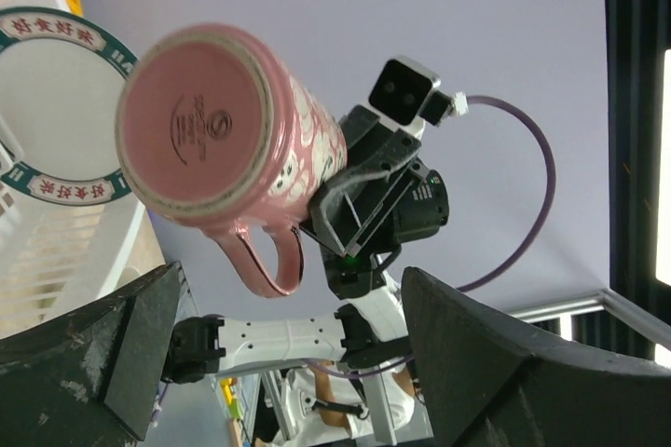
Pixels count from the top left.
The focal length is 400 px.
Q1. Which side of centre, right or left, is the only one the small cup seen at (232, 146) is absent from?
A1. right

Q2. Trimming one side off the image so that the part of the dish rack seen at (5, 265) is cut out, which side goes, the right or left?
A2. left

